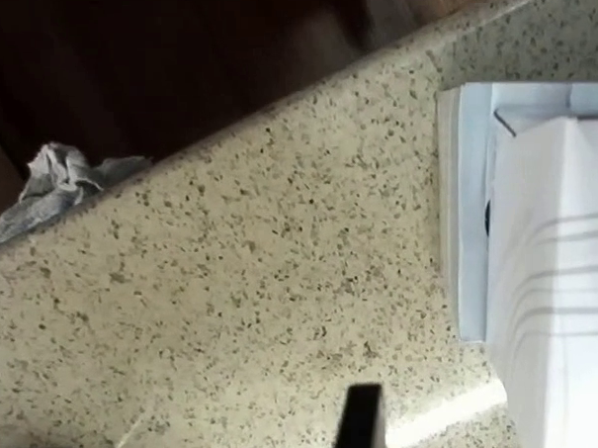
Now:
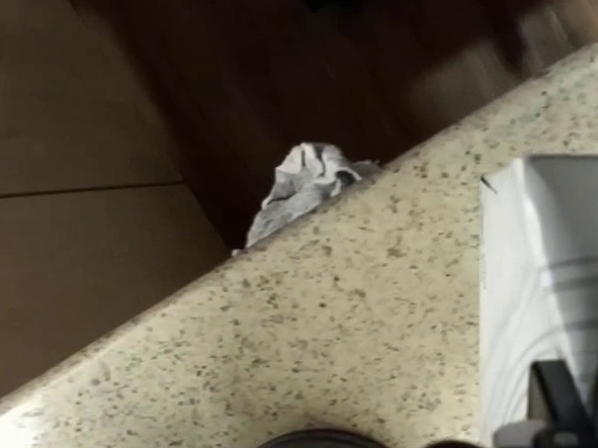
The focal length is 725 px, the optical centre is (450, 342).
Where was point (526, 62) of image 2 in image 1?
[369, 37]
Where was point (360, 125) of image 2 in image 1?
[194, 84]
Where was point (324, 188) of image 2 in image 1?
[69, 195]
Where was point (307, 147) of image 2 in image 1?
[50, 151]
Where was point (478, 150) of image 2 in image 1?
[201, 183]
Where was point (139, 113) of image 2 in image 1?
out of view
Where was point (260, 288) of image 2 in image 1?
out of view
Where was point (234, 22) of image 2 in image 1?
out of view
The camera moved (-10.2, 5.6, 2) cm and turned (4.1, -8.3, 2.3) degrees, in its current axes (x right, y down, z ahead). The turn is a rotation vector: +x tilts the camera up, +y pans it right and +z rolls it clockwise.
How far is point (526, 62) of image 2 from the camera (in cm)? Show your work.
Match in image 1: (369, 37)
Lens distortion: small
With the camera's turn undone = (369, 37) rotated by (-4.1, 8.3, -2.3) degrees = (464, 99)
Shift in x = 464 - 526 = -62 px
Pixels from centre = 464 - 450 = 14 px
Depth = (focal length * move right - pixels from centre * move ahead) / shift = (725 * (-10.2) - 14 * 2) / (-62) = (-7395 - 28) / (-62) = -7423 / (-62) = 119.7 cm
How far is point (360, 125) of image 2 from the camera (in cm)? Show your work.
Match in image 1: (194, 84)
Lens distortion: small
With the camera's turn undone = (194, 84) rotated by (-4.1, 8.3, -2.3) degrees = (303, 158)
Shift in x = 303 - 360 = -57 px
Pixels from centre = 303 - 450 = -147 px
Depth = (focal length * move right - pixels from centre * move ahead) / shift = (725 * (-10.2) - (-147) * 2) / (-57) = (-7395 - (-294)) / (-57) = -7101 / (-57) = 124.6 cm
